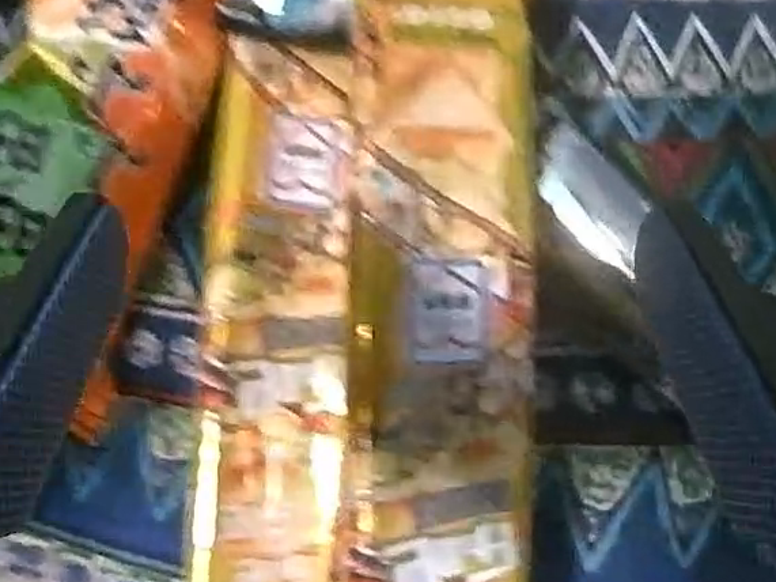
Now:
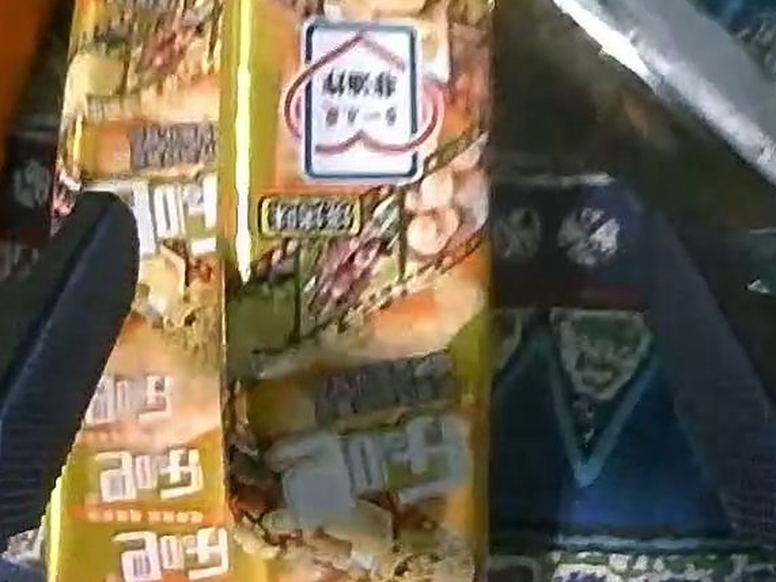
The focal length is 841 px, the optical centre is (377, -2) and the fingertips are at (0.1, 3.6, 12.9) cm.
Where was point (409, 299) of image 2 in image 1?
[478, 444]
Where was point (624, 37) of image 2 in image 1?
[616, 246]
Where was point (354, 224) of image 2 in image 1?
[442, 395]
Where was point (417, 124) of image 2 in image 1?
[486, 328]
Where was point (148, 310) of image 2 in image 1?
[271, 456]
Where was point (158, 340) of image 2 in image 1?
[278, 476]
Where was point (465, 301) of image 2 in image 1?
[515, 443]
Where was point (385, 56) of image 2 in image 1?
[464, 281]
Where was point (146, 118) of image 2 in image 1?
[272, 315]
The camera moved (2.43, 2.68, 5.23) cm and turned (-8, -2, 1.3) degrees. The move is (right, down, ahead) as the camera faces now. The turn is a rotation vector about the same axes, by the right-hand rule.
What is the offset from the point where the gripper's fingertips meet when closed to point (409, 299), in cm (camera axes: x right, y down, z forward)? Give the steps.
Same point in image 1: (478, 444)
Lens distortion: too large to triangulate
Estimated depth ≈ 11.5 cm
Right of the camera ≈ 0.5 cm
Down from the camera ≈ 4.3 cm
Offset = (right, down, depth) - fingertips = (0.5, 4.3, 11.5) - (0.1, 3.6, 12.9) = (0.4, 0.7, -1.4) cm
Between the fingers? yes
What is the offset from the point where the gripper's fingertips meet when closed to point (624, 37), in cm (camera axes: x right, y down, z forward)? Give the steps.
Same point in image 1: (616, 246)
Lens distortion: too large to triangulate
Estimated depth ≈ 14.3 cm
Right of the camera = (x - centre x) * depth / focal length = (624 - 377) * 14.3 / 841 = 4.2 cm
Down from the camera = (y - centre y) * depth / focal length = (37 - (-2)) * 14.3 / 841 = 0.7 cm
Offset = (right, down, depth) - fingertips = (4.2, 0.7, 14.3) - (0.1, 3.6, 12.9) = (4.1, -2.9, 1.4) cm
Between the fingers? no
